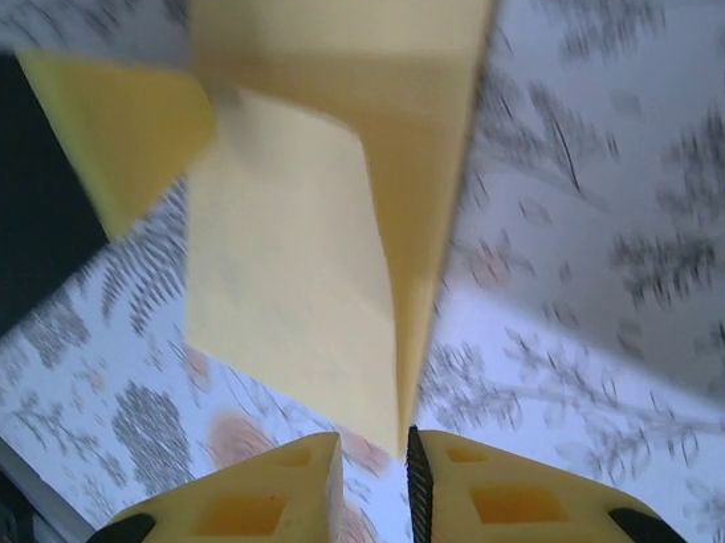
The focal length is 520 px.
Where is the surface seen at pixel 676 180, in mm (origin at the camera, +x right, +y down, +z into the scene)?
(58, -17, 93)

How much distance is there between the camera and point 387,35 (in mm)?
118

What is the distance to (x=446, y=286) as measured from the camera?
126 millimetres

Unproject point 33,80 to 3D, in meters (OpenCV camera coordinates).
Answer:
(-0.055, -0.032, 0.086)

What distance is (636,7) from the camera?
0.090 metres

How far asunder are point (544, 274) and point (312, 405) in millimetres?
86

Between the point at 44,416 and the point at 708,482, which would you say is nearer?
the point at 708,482

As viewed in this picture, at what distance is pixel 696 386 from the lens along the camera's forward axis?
100 mm

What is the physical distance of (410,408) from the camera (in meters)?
0.142

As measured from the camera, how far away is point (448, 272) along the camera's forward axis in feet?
0.410

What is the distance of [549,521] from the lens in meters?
0.066

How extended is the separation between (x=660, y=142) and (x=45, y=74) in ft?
0.359

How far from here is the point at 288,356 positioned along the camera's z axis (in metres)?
0.164

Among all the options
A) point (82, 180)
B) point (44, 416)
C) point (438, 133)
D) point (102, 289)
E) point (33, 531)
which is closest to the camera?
point (82, 180)

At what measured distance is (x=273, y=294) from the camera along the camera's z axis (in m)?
0.161

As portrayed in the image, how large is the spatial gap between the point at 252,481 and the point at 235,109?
0.112 meters

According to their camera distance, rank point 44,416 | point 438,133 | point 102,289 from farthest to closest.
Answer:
point 44,416
point 102,289
point 438,133

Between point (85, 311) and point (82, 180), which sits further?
point (85, 311)

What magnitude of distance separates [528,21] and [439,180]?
3.8 centimetres

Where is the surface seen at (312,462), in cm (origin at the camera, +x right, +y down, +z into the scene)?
(-0.7, 2.8, 7.8)

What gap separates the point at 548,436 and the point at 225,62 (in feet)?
0.433

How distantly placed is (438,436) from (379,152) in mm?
71

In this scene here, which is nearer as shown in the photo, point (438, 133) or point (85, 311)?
point (438, 133)
